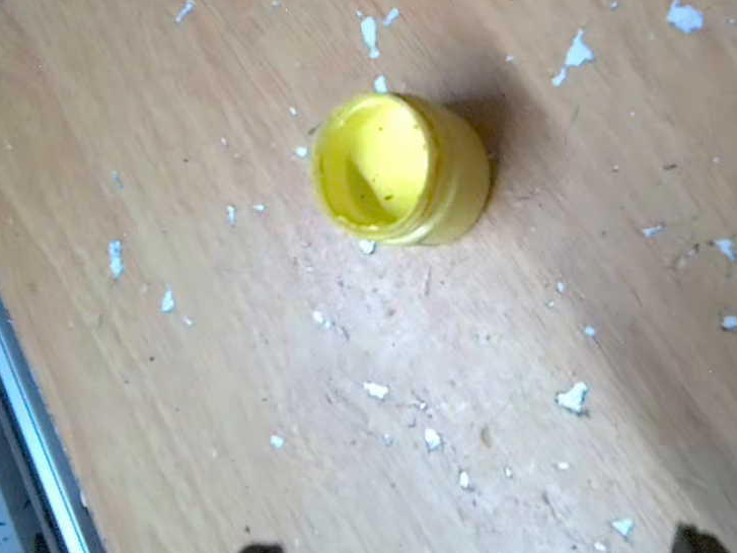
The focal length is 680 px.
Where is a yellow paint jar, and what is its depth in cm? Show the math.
Location: (397, 153)
Edge pixels: (312, 168), (489, 168)
Size in pixels = 489 − 312 = 177 px
Actual size ≈ 4.1 cm
Distance from the camera = focal length × actual size / size in pixels = 680 × 4.1 / 177 = 15.8 cm
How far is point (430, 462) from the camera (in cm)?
17.4
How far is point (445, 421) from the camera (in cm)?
17.3
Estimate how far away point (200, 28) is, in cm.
21.2
